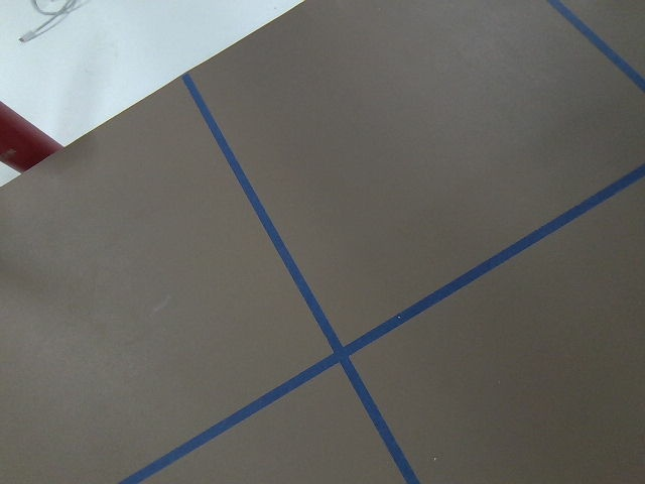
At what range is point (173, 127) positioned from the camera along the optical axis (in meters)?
0.567

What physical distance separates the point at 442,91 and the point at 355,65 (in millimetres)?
107

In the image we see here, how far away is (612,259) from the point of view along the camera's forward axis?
16.89 inches

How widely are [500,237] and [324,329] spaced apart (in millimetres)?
194

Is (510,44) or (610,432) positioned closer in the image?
(610,432)

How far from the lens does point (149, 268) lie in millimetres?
516

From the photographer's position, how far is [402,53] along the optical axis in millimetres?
537

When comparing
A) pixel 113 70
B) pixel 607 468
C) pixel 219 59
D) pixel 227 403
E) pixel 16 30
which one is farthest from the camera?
pixel 16 30

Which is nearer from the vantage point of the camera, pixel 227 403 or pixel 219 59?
pixel 227 403

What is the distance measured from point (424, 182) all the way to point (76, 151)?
0.429 m

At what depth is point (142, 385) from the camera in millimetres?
478

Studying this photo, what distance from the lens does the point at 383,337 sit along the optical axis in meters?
0.447

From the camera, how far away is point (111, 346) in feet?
1.630

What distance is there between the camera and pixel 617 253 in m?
0.430

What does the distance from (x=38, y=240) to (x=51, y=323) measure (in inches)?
4.16

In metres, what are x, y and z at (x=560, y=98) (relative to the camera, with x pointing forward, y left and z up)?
(0.486, -0.248, 0.151)

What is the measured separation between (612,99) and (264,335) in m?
0.427

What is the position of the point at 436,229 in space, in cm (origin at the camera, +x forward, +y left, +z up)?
(46.8, -11.4, 1.5)

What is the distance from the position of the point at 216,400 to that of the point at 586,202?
16.06 inches

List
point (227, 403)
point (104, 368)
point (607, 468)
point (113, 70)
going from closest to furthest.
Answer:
point (607, 468) < point (227, 403) < point (104, 368) < point (113, 70)

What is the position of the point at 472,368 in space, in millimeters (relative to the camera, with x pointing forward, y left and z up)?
(424, -136, -113)

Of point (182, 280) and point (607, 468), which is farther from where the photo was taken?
point (182, 280)

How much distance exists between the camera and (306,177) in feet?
1.685
